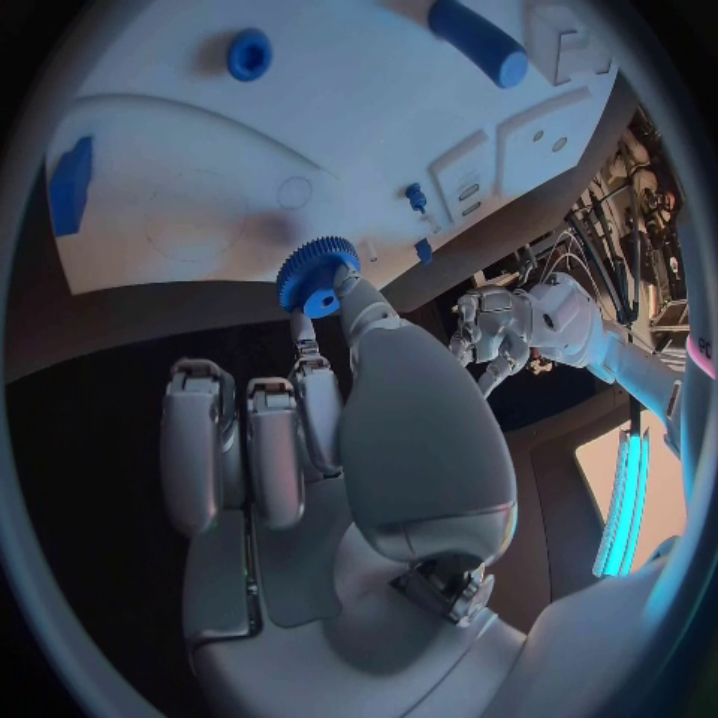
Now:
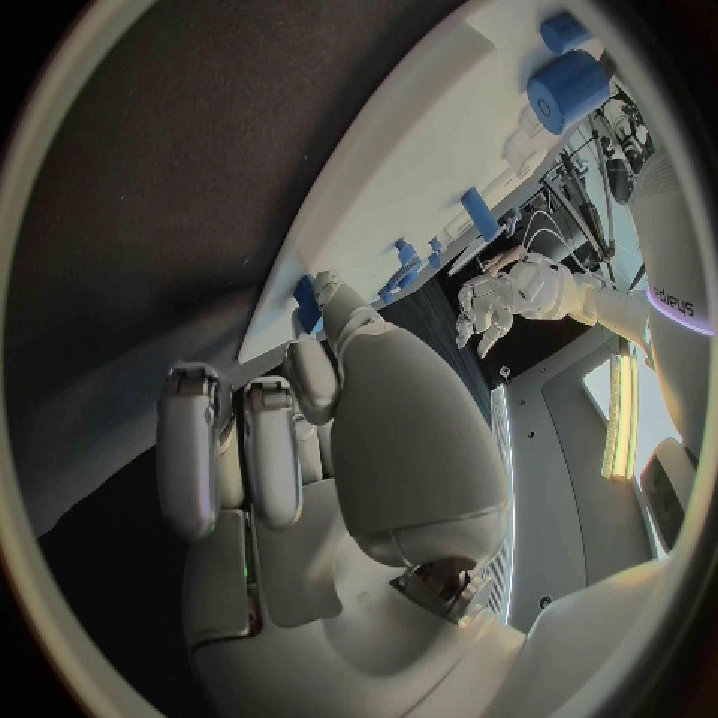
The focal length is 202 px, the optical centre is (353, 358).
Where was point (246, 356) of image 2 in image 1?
[86, 280]
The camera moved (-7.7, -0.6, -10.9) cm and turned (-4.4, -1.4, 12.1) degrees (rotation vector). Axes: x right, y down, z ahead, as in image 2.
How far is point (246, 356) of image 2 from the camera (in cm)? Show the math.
Match in image 1: (86, 280)
Lens distortion: too large to triangulate
Depth ~ 16.5 cm
